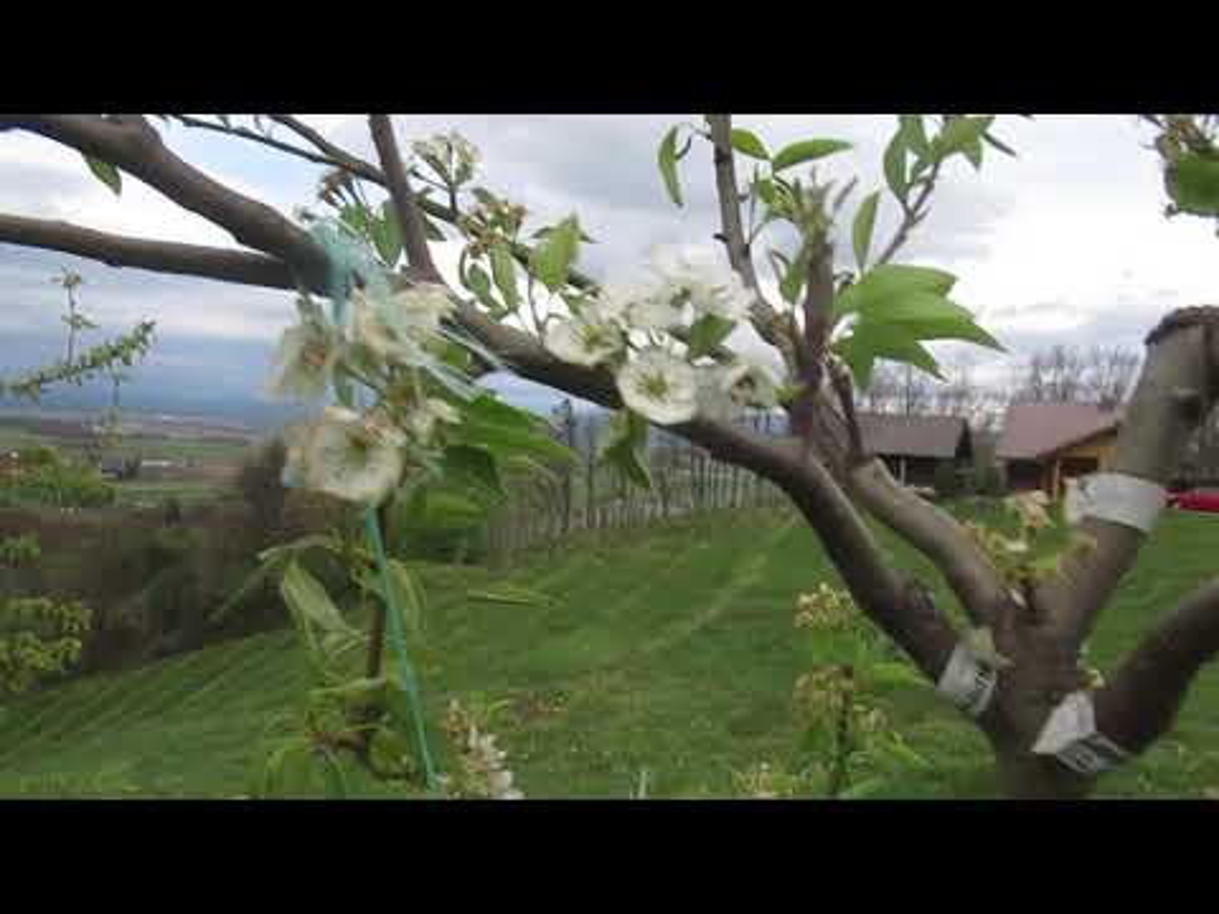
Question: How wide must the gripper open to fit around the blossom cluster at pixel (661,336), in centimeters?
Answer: 9 centimeters

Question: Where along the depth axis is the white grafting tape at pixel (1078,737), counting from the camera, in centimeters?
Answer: 69 centimeters

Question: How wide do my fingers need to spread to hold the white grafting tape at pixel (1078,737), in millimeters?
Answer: 26 millimeters

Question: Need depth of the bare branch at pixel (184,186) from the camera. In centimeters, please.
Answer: 76 centimeters

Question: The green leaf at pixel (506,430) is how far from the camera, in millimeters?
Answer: 701 millimeters

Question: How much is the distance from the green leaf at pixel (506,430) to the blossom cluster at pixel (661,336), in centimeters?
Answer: 9 centimeters

